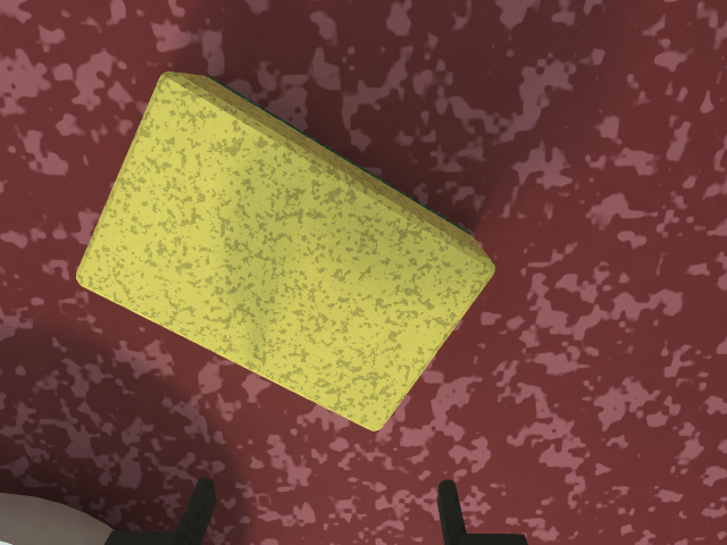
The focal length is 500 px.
Relative to the hand, does the sponge fall on the left or right?
Answer: left
Sideways, where's the point at <21, 204> compared to the fingertips in meters? Use signs: + is right.
Answer: -0.115
I need to point straight at the point at <448, 72>. How much left/right, how much up/down in meters? Positive means right and up.
Answer: [+0.038, +0.111]
Report fingertip-to-point at <659, 52> range. Answer in meters.
Answer: 0.174
how far forward must the claw go to be level with the point at <21, 204>
Answer in meters.
Answer: 0.070
Does the TCP fall short of the sponge after 0.01 m along its heading?
Answer: Yes.
If the end effector travels 0.03 m straight along where it's pointed, does it stop short of the point at <448, 72>?
Answer: Yes.
